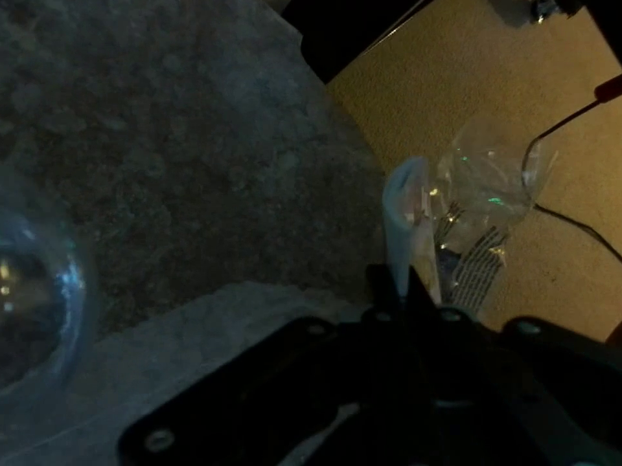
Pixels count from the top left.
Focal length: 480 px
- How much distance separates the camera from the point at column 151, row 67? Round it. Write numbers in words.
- twenty-seven centimetres
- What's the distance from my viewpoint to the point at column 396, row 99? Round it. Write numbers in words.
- one hundred sixteen centimetres
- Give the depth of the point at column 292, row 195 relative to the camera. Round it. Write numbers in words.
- twenty-nine centimetres
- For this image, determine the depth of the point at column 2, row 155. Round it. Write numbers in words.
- twenty-two centimetres
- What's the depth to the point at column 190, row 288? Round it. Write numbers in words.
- twenty-five centimetres
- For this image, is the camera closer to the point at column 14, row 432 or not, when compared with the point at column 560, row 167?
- yes
